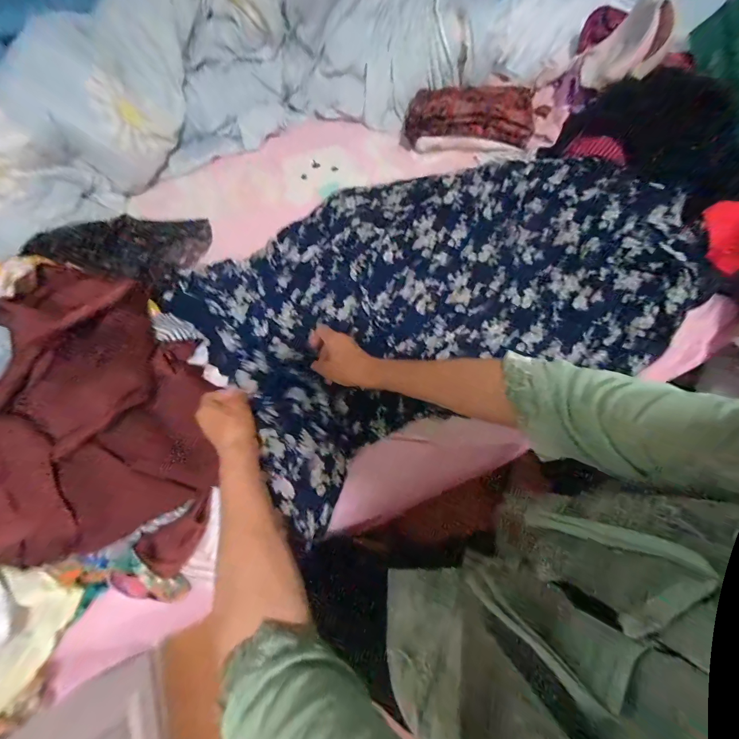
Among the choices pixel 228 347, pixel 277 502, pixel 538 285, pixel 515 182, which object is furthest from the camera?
pixel 515 182

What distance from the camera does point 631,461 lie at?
266mm

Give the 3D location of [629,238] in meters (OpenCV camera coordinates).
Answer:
(0.456, -0.229, 0.578)

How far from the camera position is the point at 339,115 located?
0.859m

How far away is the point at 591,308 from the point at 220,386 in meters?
0.641

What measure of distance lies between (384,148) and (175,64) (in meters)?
0.492

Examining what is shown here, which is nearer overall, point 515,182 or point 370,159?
point 515,182

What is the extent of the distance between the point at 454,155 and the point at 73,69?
2.537 ft

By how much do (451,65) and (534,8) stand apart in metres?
0.463

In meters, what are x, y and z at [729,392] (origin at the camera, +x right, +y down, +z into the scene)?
(0.596, 0.038, 0.545)

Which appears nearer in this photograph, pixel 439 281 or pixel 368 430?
pixel 368 430

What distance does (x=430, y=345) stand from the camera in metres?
0.564

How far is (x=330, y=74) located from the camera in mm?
801

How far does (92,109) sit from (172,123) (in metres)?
0.164

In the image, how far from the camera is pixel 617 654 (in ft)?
0.747

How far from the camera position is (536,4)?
926 millimetres

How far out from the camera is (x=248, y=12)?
73.2 centimetres

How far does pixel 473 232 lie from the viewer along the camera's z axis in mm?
664

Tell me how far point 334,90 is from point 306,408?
82.5cm

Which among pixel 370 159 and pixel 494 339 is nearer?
pixel 494 339

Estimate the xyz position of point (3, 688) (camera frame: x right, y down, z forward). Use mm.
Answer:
(-431, 376, 388)

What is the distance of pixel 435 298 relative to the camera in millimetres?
608

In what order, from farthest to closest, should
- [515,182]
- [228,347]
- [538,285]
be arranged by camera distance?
1. [515,182]
2. [538,285]
3. [228,347]
